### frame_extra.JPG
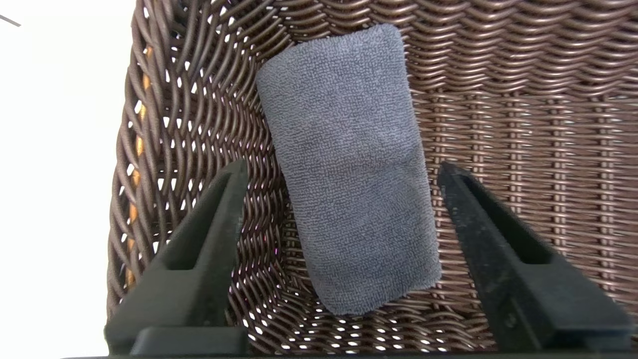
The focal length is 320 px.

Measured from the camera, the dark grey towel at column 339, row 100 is 5 inches away.
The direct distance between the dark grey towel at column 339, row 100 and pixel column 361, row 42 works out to 1 inch.
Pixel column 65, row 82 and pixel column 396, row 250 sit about 11 inches from each other.
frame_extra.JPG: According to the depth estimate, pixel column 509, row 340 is 3 inches from the camera.
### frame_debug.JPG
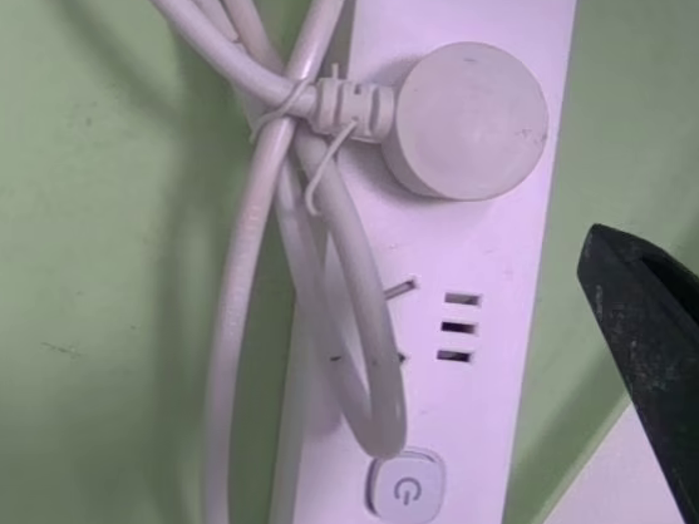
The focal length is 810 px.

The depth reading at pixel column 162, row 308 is 8 inches.
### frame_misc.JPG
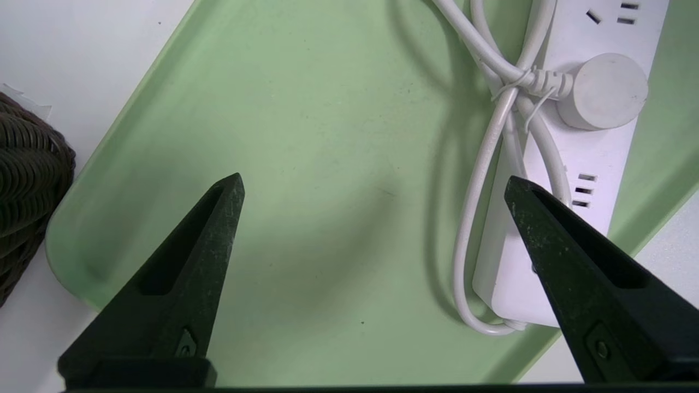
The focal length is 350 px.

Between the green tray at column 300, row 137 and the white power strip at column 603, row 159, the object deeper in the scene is the green tray.
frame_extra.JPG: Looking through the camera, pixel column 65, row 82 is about 10 inches away.
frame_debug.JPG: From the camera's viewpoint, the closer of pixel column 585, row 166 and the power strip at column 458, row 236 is the power strip at column 458, row 236.
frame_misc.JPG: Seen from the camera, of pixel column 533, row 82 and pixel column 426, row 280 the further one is pixel column 426, row 280.
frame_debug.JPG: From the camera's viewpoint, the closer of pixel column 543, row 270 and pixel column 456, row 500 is pixel column 456, row 500.
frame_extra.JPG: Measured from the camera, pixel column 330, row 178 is 5 inches away.
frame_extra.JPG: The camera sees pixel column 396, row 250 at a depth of 6 inches.
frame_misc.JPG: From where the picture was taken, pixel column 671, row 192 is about 8 inches away.
